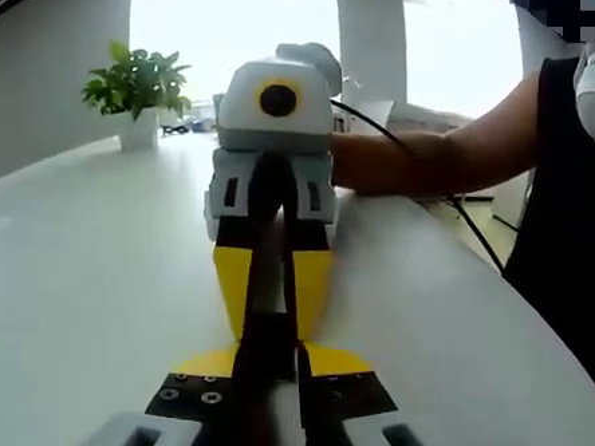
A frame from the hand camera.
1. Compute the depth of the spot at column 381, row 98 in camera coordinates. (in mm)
2168
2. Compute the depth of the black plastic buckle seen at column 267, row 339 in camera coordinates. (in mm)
121
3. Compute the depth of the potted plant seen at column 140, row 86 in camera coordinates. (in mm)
667
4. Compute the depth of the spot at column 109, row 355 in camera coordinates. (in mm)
116
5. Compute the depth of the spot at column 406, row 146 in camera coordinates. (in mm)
303
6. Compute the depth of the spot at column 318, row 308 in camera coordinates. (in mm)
133
